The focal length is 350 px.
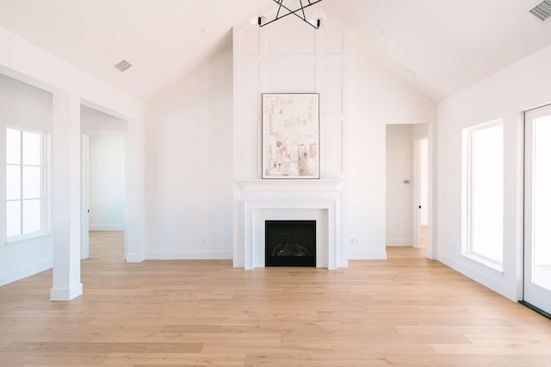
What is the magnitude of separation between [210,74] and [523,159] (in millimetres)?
4776

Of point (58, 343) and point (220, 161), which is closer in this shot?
point (58, 343)

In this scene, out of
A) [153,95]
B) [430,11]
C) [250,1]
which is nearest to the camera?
[430,11]

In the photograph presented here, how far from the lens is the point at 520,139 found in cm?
388

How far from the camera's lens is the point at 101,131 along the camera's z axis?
6277mm

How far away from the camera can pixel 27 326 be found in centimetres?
327

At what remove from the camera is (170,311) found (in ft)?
11.9

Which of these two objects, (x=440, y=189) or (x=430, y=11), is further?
(x=440, y=189)

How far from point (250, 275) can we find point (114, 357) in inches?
99.0

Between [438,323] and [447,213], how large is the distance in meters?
2.77

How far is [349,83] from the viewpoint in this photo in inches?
236

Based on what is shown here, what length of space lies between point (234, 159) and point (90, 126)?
2.86 meters

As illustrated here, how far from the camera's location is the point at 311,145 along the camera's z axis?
5.44 m

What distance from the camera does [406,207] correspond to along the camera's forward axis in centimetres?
714

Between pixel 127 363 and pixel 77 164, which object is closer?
pixel 127 363

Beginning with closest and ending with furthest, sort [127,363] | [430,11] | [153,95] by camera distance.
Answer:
1. [127,363]
2. [430,11]
3. [153,95]

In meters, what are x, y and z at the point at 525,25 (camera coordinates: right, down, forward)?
(2.39, -1.51, 3.31)

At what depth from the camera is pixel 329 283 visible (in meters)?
4.64

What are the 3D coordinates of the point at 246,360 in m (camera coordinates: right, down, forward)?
(-0.22, 1.35, 2.64)

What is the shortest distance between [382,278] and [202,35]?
4.33 m

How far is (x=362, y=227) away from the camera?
6.09 metres

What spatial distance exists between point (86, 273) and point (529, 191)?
19.2 ft

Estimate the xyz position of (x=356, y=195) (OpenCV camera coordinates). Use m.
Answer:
(1.43, 0.22, 6.10)
